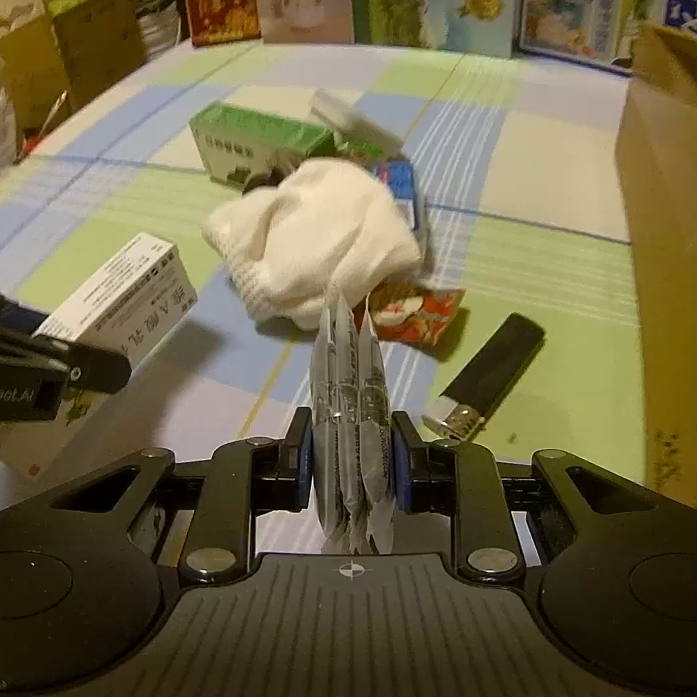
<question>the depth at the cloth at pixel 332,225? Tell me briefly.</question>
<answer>Depth: 9.0 in.</answer>
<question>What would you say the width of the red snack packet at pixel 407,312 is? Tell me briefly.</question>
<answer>I'd say 1.7 in.</answer>
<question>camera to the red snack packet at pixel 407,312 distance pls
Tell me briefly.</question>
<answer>9.2 in or so.</answer>
